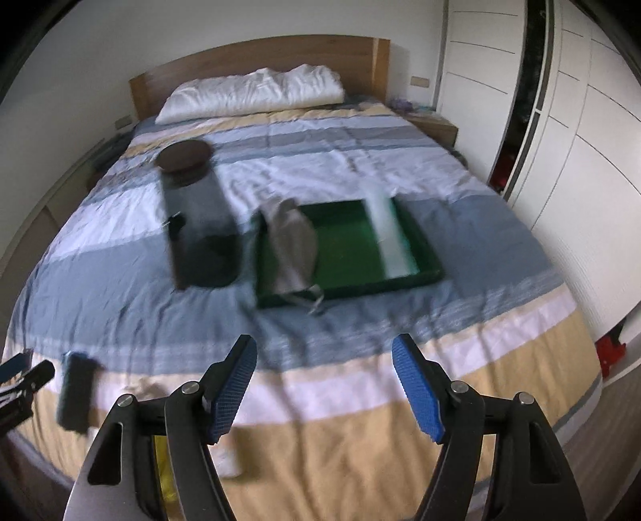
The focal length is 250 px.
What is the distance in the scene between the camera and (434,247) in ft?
1.642

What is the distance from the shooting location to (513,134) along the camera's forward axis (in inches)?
41.60

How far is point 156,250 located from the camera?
0.490m

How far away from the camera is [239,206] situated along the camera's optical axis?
0.589 metres

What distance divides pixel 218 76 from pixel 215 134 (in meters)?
0.714

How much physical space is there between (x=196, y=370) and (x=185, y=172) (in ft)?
0.948

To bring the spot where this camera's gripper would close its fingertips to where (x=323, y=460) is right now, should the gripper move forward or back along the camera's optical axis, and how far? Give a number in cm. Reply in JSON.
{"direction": "forward", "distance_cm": 14.4}

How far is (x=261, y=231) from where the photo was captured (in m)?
0.498

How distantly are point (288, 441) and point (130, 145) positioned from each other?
68.49 inches

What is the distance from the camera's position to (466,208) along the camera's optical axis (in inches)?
23.62

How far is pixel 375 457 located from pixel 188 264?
0.389m

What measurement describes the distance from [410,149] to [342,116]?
19.73 inches

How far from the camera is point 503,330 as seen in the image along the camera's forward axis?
38.6 cm

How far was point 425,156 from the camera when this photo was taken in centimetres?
79.0

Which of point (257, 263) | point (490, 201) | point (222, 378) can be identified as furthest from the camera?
point (490, 201)

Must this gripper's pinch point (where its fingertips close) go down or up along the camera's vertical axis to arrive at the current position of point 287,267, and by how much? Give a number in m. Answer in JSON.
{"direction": "up", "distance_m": 0.052}

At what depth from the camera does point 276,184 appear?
65.4 centimetres

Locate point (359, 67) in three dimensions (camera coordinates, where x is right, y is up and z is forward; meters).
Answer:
(0.234, 1.467, 1.295)

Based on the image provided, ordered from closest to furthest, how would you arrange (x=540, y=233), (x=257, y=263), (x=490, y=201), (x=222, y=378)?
(x=222, y=378) < (x=257, y=263) < (x=490, y=201) < (x=540, y=233)

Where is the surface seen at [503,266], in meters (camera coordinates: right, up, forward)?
(0.412, 0.025, 0.480)

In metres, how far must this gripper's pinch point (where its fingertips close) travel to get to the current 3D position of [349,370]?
0.248

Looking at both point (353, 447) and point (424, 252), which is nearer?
point (353, 447)

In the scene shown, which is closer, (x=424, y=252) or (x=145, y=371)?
(x=145, y=371)

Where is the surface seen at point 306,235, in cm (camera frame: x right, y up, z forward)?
(-3.7, 7.6, 45.9)

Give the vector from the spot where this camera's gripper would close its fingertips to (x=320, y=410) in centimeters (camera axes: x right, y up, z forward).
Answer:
(-0.9, -15.0, 18.9)

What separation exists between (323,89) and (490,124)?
1.073m

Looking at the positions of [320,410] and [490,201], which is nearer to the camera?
[320,410]
